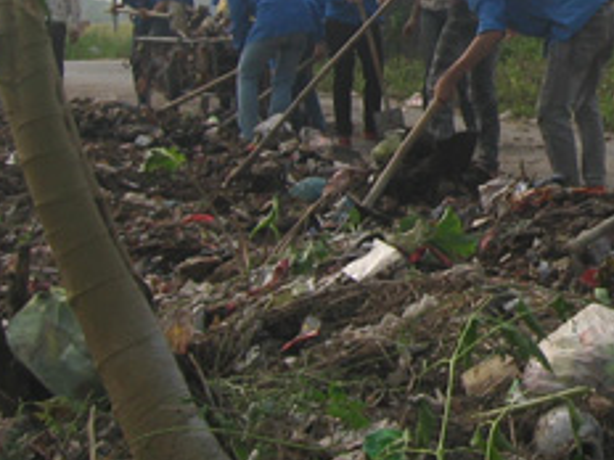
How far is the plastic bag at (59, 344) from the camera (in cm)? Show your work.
Opposite edges: (33, 296), (83, 399)
Actual span: about 29.5 cm
Span in the image = sqrt((83 - 33)^2 + (399 - 296)^2) = 114 px
Focal length: about 1480 px
Depth = focal length * actual span / span in the image = 1480 * 29.5 / 114 = 383.0 cm
